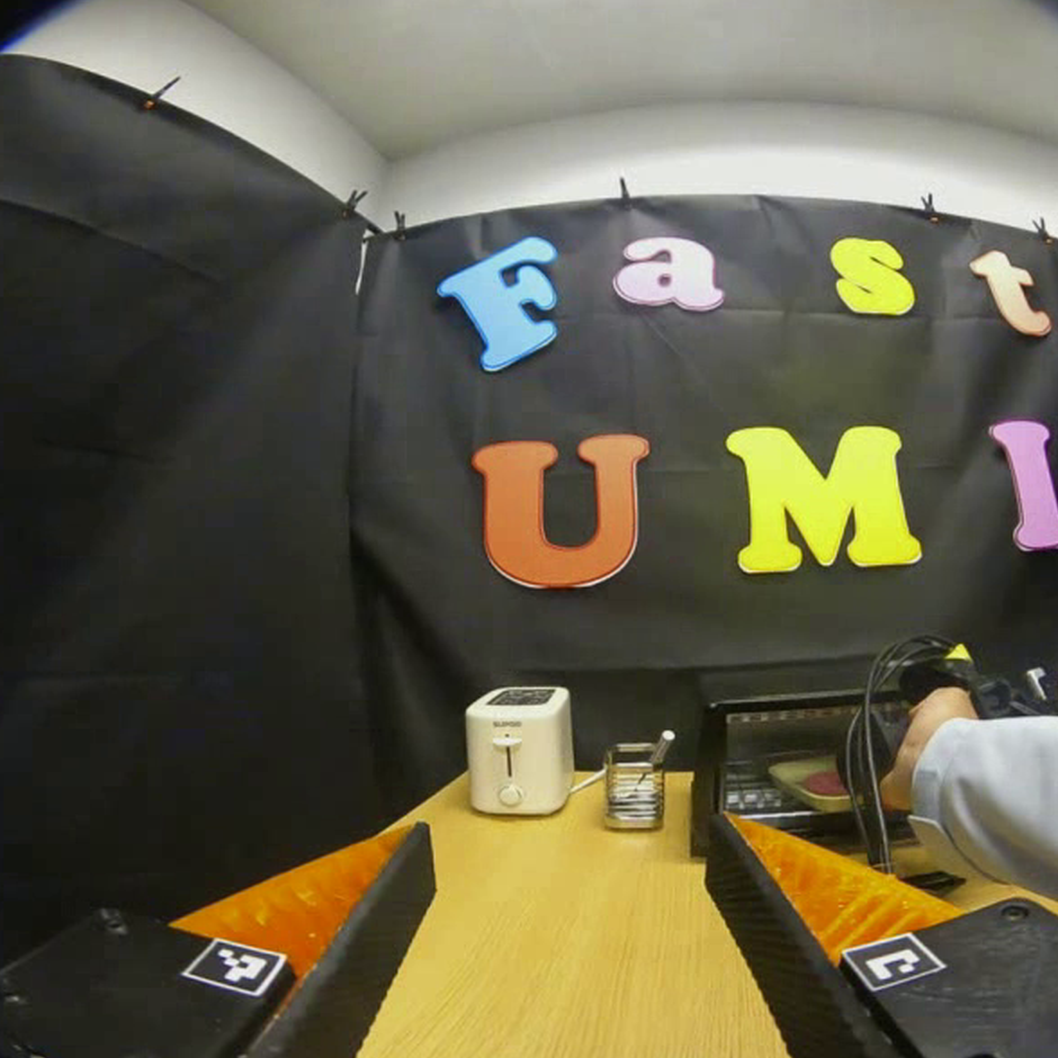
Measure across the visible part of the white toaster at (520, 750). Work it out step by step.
True span ≈ 12.9 cm
Edges: (468, 750), (573, 750)
Span in pixels = 573 - 468 = 105 px
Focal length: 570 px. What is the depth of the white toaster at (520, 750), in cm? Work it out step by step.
Distance from the camera = focal length * true span / span in pixels = 570 * 12.9 / 105 = 70.0 cm
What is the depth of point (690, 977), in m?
0.32
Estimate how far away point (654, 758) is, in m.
0.67
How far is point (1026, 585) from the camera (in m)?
0.82
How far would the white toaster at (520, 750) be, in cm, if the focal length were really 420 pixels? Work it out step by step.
Distance from the camera = focal length * true span / span in pixels = 420 * 12.9 / 105 = 51.6 cm
